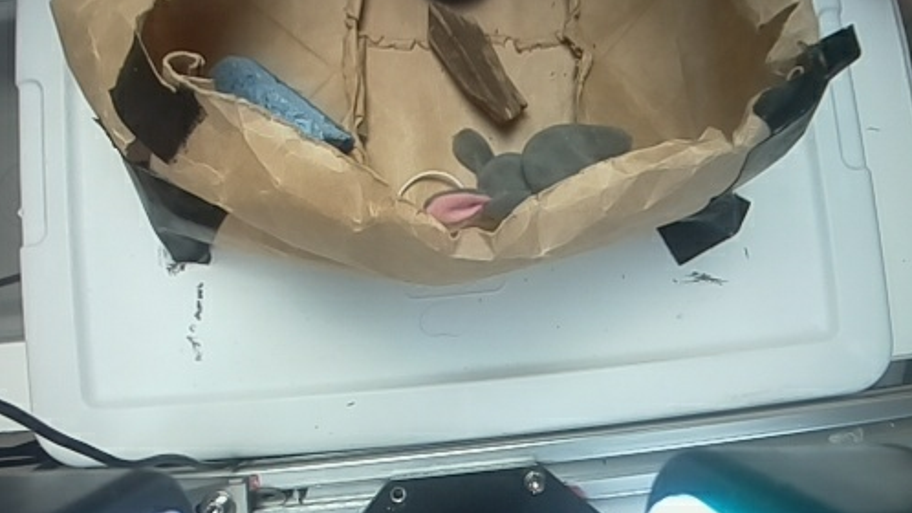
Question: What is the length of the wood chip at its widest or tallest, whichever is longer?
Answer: It measures roughly 7.1 cm.

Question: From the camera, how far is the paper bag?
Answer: The depth is 16.5 cm.

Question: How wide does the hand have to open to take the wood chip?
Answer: That'd be about 2.5 cm.

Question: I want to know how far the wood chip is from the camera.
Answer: Around 28.0 cm.

